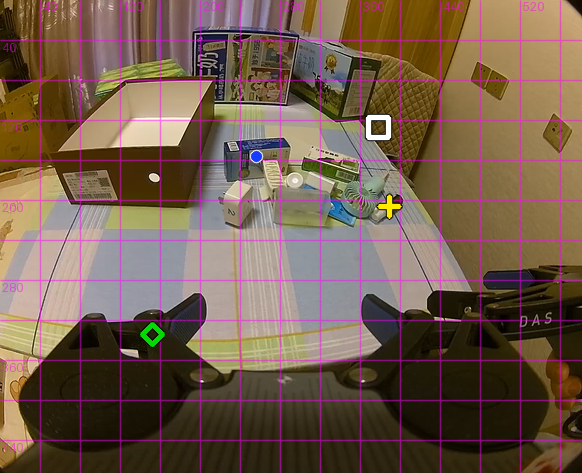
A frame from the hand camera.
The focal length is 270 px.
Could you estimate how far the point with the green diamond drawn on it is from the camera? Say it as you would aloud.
Eight centimetres

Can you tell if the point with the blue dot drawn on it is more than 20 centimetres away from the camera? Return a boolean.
True

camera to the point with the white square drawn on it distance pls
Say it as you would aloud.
Ninety-six centimetres

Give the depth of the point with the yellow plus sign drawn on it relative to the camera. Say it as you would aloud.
Forty-eight centimetres

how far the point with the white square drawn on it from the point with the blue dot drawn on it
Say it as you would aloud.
Sixty-nine centimetres

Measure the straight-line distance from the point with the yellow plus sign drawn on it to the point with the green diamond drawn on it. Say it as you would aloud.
Forty-eight centimetres

